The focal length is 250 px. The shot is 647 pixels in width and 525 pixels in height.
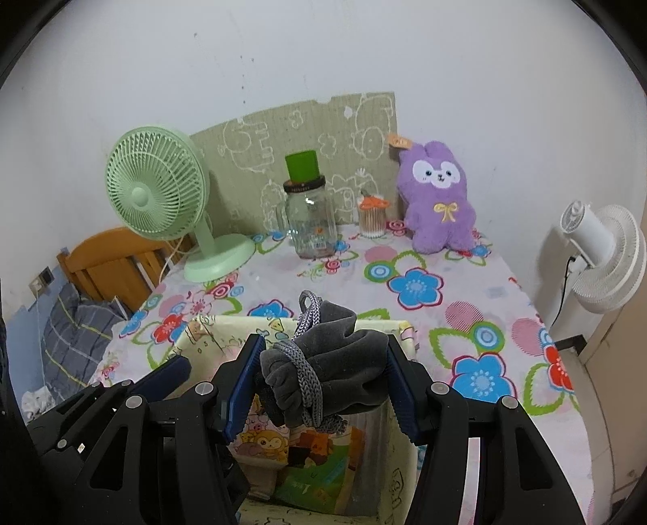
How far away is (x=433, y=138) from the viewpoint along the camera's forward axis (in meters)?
0.412

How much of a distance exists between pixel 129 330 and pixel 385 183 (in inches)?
23.59

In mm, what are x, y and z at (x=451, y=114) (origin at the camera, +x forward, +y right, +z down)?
(374, 262, -327)

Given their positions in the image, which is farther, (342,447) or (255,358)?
(342,447)

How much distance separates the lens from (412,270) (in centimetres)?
37.4

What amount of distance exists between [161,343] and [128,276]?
588mm

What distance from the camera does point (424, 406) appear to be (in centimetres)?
6.7

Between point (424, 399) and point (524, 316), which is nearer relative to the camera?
point (424, 399)

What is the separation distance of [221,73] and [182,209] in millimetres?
324

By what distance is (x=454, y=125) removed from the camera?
1.265 ft

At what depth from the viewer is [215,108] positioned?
1.359 feet

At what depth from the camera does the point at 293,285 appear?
1.300 ft

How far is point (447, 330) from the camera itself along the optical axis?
0.268m

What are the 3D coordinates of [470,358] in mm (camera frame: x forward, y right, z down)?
(229, 164, 90)

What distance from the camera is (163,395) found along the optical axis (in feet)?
0.376

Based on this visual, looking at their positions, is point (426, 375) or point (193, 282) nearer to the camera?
point (426, 375)
